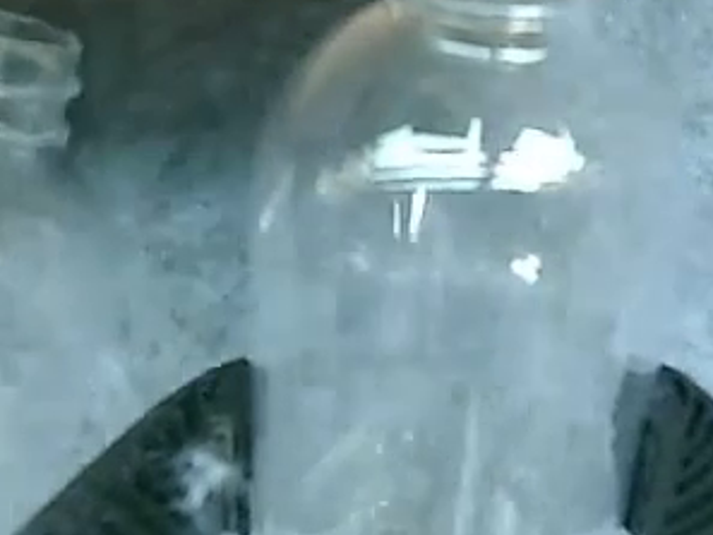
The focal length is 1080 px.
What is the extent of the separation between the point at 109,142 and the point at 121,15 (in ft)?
0.06

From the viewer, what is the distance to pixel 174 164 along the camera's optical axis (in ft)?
0.49

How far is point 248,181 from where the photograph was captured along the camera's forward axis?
0.15 metres

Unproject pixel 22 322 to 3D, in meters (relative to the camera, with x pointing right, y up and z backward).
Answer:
(-0.048, -0.008, -0.161)

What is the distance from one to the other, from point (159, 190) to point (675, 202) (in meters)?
0.07

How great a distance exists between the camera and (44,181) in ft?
0.51

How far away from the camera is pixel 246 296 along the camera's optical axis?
15.4 cm

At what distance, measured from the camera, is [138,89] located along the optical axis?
14.9 centimetres

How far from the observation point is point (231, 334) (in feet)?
0.51

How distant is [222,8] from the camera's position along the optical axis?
14.3cm

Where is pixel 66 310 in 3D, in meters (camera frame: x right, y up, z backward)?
(-0.041, -0.006, -0.160)

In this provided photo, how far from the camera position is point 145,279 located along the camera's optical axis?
15.6 cm

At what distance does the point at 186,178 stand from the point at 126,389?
0.03 metres

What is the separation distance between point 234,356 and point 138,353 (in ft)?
0.05

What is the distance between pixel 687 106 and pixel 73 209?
0.280 ft

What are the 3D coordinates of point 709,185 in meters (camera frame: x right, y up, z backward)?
(0.046, 0.011, -0.138)

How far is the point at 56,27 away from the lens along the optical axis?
0.486ft
